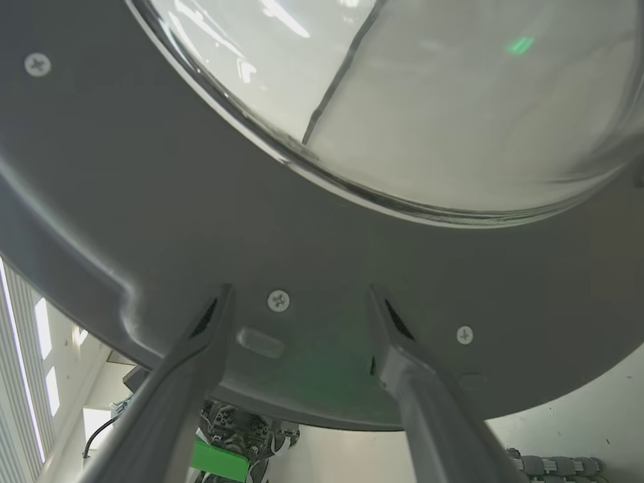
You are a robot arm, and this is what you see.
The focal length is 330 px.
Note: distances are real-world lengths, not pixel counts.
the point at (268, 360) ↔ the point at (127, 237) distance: 2.8 in
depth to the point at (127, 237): 4.4 in
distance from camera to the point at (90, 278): 4.2 in
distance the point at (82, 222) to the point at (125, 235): 0.6 in
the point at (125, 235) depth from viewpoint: 4.4 in
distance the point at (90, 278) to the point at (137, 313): 0.8 in
